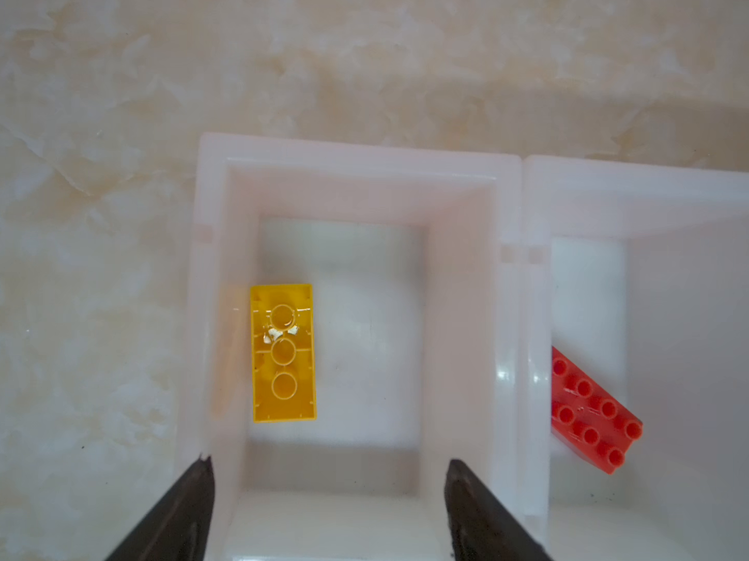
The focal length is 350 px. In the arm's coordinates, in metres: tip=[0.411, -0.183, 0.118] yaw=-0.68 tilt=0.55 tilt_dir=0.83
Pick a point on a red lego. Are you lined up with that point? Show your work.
Red lego: at (596, 425)
Where the gripper would land: (320, 400)
Offset right in the picture: about 0.143 m
Offset up in the picture: about -0.015 m
Picture right, in the arm's axes = (cos(yaw), sin(yaw)) = (cos(-0.68), sin(-0.68)) = (0.778, -0.629)
Picture up, in the arm's axes = (-sin(yaw), cos(yaw)) = (0.629, 0.778)
Move = offset right * picture right + offset up * picture up = 0.143 * (0.778, -0.629) + (-0.015) * (0.629, 0.778) = (0.102, -0.102) m
Target = tip + move = (0.411, -0.183) + (0.102, -0.102) = (0.513, -0.285) m
Distance to move = sqrt(0.102^2 + (-0.102)^2) = 0.144 m
Lined up (within 0.02 m)? 0.144 >= 0.02, so no
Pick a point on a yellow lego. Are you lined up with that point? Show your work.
Yellow lego: at (282, 337)
Where the gripper would land: (320, 400)
Offset right in the picture: about -0.020 m
Offset up in the picture: about 0.029 m
Picture right, in the arm's axes = (cos(yaw), sin(yaw)) = (cos(-0.68), sin(-0.68)) = (0.778, -0.629)
Picture up, in the arm's axes = (-sin(yaw), cos(yaw)) = (0.629, 0.778)
Move = offset right * picture right + offset up * picture up = -0.020 * (0.778, -0.629) + 0.029 * (0.629, 0.778) = (0.003, 0.035) m
Target = tip + move = (0.411, -0.183) + (0.003, 0.035) = (0.414, -0.148) m
Distance to move = sqrt(0.003^2 + 0.035^2) = 0.035 m
Lined up (within 0.02 m)? 0.035 >= 0.02, so no
